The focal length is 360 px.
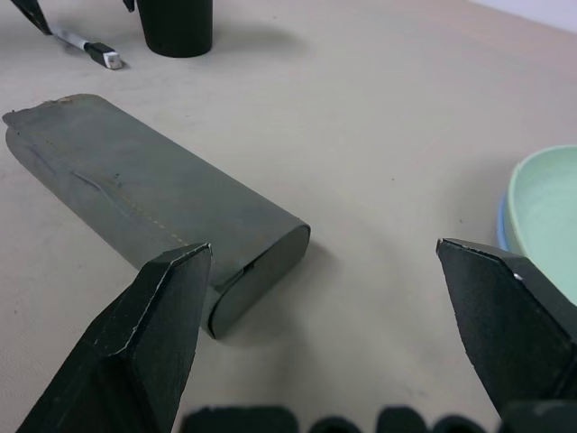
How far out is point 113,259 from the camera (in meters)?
0.151

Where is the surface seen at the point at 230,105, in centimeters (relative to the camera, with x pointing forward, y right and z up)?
(24.6, -3.7, 7.7)

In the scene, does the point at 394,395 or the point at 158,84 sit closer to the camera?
the point at 394,395

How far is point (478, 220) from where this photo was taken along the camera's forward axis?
0.187 meters

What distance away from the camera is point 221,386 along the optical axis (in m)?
0.118

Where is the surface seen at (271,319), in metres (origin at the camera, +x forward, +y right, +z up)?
(0.138, -0.005, -0.040)

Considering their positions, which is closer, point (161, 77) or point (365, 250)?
point (365, 250)

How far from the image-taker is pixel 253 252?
123 millimetres

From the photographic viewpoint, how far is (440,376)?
12.7 centimetres

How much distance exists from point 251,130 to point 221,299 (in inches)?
5.47

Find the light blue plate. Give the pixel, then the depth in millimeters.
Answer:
(499, 225), 164 millimeters

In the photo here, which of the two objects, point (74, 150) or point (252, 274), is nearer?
point (252, 274)

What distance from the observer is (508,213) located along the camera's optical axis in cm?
15.4

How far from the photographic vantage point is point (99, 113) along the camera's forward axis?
0.180 metres

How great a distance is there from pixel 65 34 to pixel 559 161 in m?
0.365

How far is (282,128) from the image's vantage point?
23.2cm

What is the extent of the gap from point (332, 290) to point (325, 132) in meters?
0.121

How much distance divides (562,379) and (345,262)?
0.336ft
